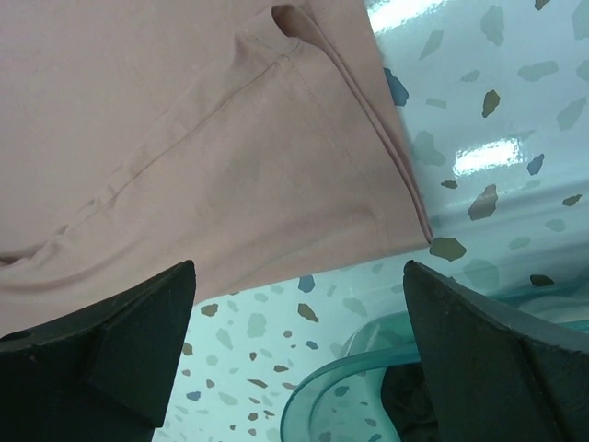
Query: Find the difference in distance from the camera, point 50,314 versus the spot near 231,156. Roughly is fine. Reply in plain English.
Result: It's 12 cm deeper.
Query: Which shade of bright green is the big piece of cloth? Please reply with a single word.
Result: Pink
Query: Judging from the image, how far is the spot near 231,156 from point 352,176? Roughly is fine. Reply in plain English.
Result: I'd say 8 cm.
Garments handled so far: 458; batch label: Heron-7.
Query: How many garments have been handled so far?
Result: 458 garments
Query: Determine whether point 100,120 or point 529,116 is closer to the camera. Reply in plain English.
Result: Point 529,116, I think.
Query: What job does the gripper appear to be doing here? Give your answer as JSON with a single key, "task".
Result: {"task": "handling or folding a piece of fabric"}
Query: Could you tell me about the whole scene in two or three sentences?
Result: A dusty pink piece of fabric, with stitched seams and a few folds, lies across a pale surface with a speckled, terrazzo-like pattern. Two dark gripper fingers reach in from the lower left and right. Near the bottom is a see-through teal container with something dark in or behind it.
